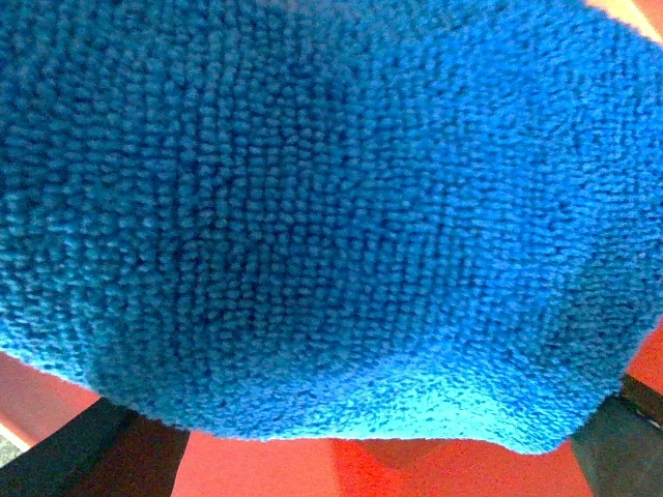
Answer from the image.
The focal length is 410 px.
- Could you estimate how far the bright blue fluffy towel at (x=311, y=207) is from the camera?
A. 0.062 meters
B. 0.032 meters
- A
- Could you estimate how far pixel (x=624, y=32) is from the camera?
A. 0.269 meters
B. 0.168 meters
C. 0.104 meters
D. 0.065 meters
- D
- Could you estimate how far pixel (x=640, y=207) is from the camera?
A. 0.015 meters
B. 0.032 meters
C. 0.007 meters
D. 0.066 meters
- D
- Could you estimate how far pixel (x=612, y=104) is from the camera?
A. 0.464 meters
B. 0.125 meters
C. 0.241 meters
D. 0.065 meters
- D
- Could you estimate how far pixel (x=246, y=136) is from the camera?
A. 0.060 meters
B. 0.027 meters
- A
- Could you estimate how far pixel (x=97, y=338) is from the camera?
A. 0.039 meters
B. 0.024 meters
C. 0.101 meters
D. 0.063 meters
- D
